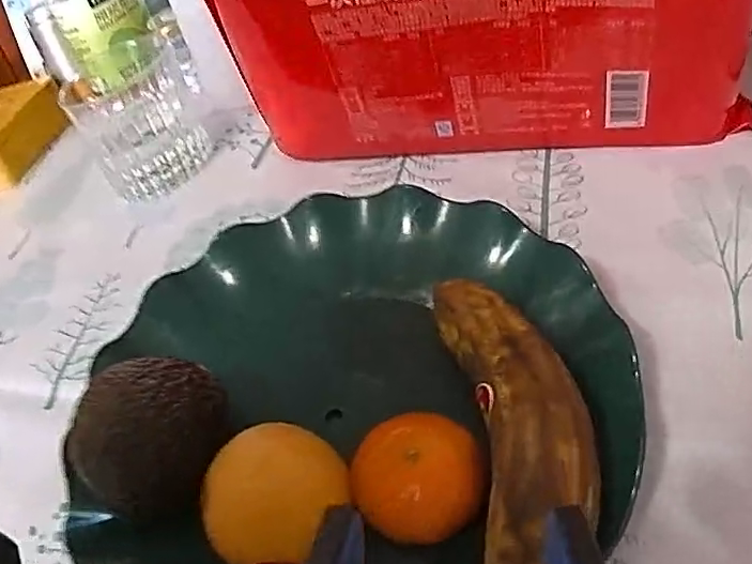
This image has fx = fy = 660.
If the large orange near <416, 474> stays put, which way does the dark green scalloped plate near <303, 309> go to reach it, right or left?

right

Is the large orange near <416, 474> wider than 0.02 metres in width? Reply YES or NO.

YES

If you start at the dark green scalloped plate near <303, 309> and move toward the large orange near <416, 474> in the picture, do you go down or up?

down

